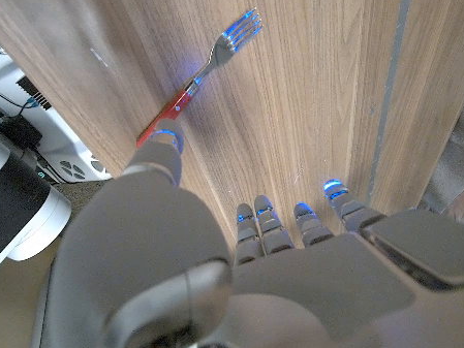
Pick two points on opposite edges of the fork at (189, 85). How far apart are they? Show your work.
Real span ≈ 19.5 cm
Endpoints: (136, 141), (257, 14)
Span in pixels = sqrt((257 - 136)^2 + (141 - 14)^2) = 175 px
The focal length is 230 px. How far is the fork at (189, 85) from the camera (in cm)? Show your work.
Depth = focal length * real span / span in pixels = 230 * 19.5 / 175 = 25.6 cm
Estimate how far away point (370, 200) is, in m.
0.637
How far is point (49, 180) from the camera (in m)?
0.939
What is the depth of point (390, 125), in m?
0.478
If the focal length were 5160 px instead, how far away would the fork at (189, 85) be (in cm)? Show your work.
Depth = focal length * real span / span in pixels = 5160 * 19.5 / 175 = 575.0 cm
